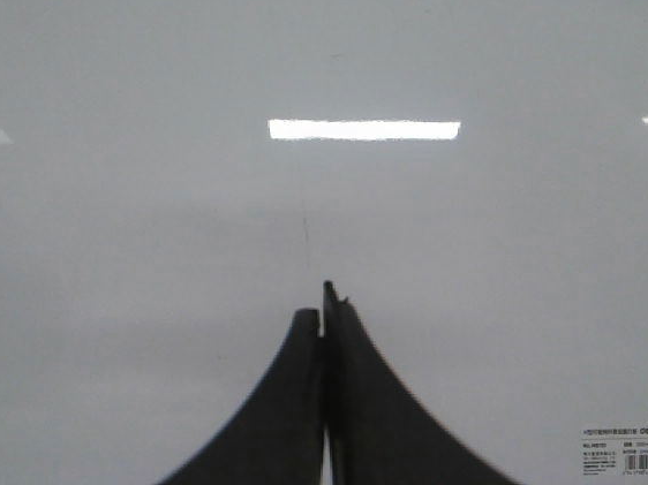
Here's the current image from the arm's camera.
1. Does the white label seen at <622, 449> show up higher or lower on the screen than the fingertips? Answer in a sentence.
The white label seen at <622, 449> is lower in the picture.
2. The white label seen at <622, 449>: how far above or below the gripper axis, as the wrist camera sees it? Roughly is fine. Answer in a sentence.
On the wrist cam picture, the white label seen at <622, 449> is away from where the fingers aim, vertically, by 17 centimetres down.
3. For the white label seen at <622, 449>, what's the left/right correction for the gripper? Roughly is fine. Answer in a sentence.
Centering the tool tip on the white label seen at <622, 449> calls for a sideways translation of 16 centimetres to the right.
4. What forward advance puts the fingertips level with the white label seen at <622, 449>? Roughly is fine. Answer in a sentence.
Ignoring sideways offset, the white label seen at <622, 449> is ahead of the fingertips along the gripper's pointing direction by 15 centimetres.
